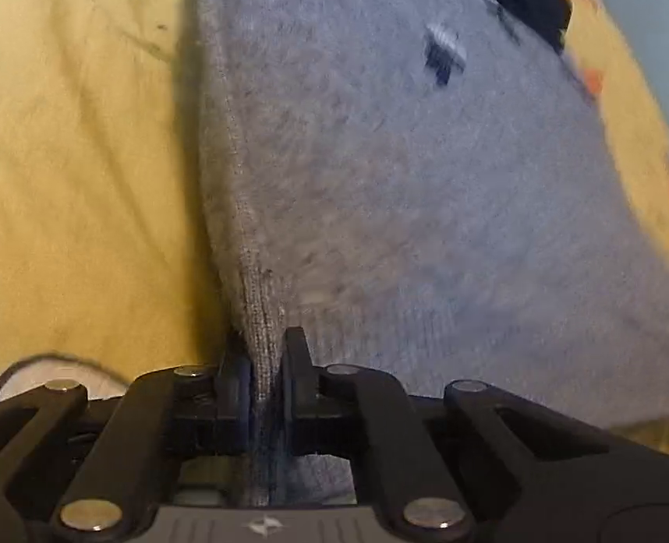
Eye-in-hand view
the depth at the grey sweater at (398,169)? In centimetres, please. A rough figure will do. The camera sees the grey sweater at (398,169) at a depth of 24 cm.
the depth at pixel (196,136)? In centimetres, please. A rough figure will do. The camera sees pixel (196,136) at a depth of 18 cm.
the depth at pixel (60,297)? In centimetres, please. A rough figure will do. The camera sees pixel (60,297) at a depth of 13 cm.
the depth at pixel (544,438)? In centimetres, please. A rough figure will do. The camera sees pixel (544,438) at a depth of 8 cm.
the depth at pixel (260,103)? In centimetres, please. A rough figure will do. The camera sees pixel (260,103) at a depth of 20 cm.
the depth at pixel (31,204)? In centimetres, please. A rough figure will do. The camera sees pixel (31,204) at a depth of 13 cm.
